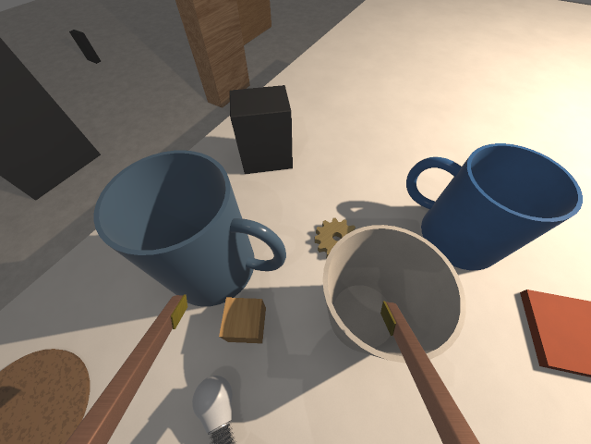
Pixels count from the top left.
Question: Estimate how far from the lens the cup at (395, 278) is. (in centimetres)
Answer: around 21.0 centimetres

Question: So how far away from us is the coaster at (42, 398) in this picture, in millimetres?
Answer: around 194 millimetres

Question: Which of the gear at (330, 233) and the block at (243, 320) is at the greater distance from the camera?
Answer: the gear

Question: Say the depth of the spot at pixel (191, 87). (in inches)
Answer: around 75.2 inches

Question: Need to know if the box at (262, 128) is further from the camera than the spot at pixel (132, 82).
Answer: no

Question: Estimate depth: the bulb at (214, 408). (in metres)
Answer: around 0.173 metres

